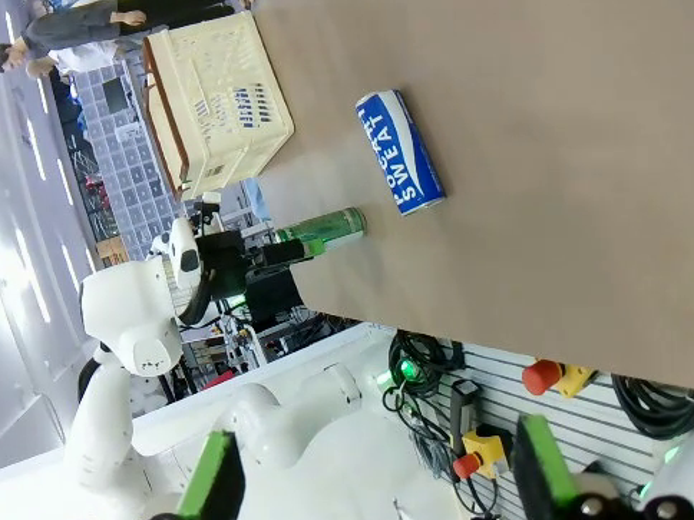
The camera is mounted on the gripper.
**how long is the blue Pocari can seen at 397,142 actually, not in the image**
12.9 centimetres

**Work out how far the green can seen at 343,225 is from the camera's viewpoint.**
73.4 centimetres

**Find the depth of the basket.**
79.3 centimetres

